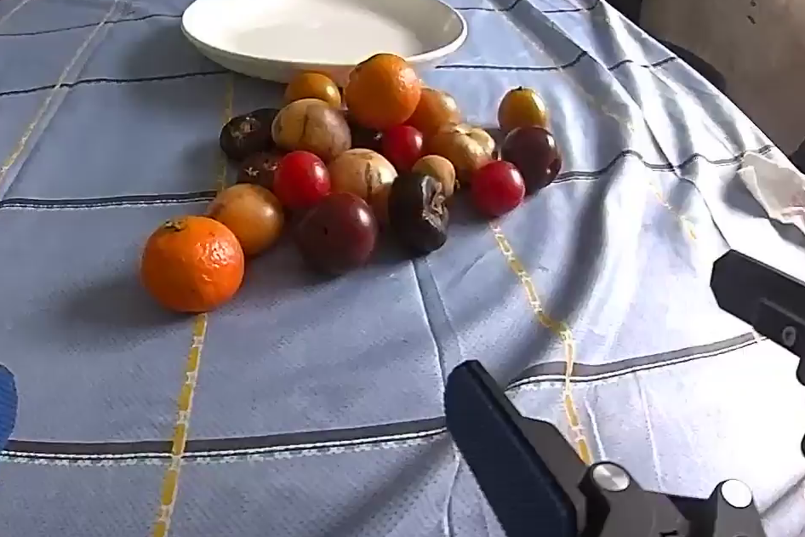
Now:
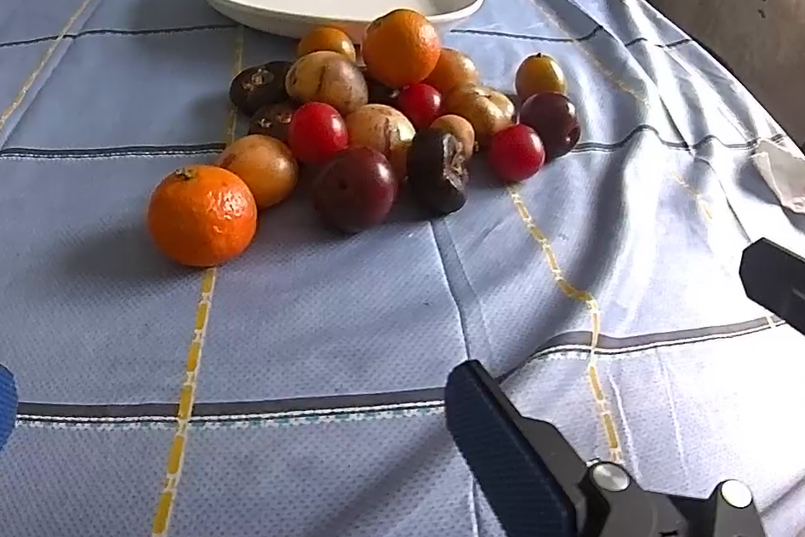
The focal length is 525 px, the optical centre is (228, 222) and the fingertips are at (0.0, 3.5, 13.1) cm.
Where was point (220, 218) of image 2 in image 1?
[208, 267]
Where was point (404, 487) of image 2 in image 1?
[379, 513]
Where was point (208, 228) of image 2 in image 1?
[197, 276]
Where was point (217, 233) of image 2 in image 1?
[206, 281]
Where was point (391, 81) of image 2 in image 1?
[374, 124]
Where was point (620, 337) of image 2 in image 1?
[597, 364]
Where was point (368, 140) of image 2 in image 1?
[350, 186]
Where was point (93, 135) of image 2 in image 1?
[90, 185]
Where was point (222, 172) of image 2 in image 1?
[210, 222]
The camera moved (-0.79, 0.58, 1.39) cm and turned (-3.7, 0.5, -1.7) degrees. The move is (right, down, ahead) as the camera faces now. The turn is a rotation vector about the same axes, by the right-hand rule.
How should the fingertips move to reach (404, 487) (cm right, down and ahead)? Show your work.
Match in image 1: (379, 513)
Lens distortion: significant, but it mostly cancels in the depth
With the camera's turn undone = (379, 513) rotated by (3.7, -0.5, 1.7) degrees = (361, 474)
Parallax in x = 361 - 404 = -43 px
Pixels from centre = 361 - 228 = 133 px
Depth = (focal length * move right - pixels from centre * move ahead) / parallax = (525 * (-0.79) - 133 * 1.39) / (-43) = (-414.75 - 184.87) / (-43) = -599.62 / (-43) = 13.9 cm
Right of the camera ~ 5.4 cm
Down from the camera ~ 8.1 cm
Offset = (right, down, depth) - fingertips = (5.4, 8.1, 13.9) - (0.0, 3.5, 13.1) = (5.4, 4.6, 0.8) cm
Between the fingers? no
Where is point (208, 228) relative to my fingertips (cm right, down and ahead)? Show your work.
Match in image 1: (197, 276)
Lens distortion: small
With the camera's turn undone = (197, 276) rotated by (3.7, -0.5, 1.7) degrees = (191, 241)
Parallax in x = 191 - 208 = -17 px
Pixels from centre = 191 - 228 = -37 px
Depth = (focal length * move right - pixels from centre * move ahead) / parallax = (525 * (-0.79) - (-37) * 1.39) / (-17) = (-414.75 - (-51.43)) / (-17) = -363.32 / (-17) = 21.4 cm
Right of the camera = (x - centre x) * depth / focal length = (208 - 228) * 21.4 / 525 = -0.8 cm
Down from the camera = (y - centre y) * depth / focal length = (228 - 222) * 21.4 / 525 = 0.2 cm
Offset = (right, down, depth) - fingertips = (-0.8, 0.2, 21.4) - (0.0, 3.5, 13.1) = (-0.8, -3.3, 8.3) cm
Between the fingers? no
